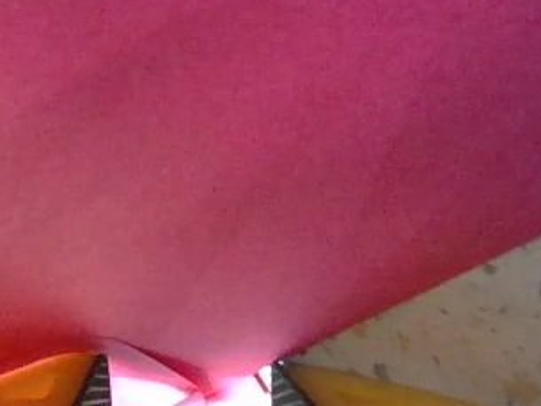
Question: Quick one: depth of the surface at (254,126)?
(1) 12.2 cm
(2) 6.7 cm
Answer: (2)

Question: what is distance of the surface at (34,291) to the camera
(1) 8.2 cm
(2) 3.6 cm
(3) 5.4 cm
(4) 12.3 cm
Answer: (1)

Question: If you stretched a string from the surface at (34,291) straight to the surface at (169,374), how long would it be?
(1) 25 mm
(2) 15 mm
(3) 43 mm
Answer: (1)

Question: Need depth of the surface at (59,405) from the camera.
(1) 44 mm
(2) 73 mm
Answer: (2)

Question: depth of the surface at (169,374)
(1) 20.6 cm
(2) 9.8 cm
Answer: (2)

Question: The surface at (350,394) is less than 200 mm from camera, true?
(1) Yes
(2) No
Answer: (1)

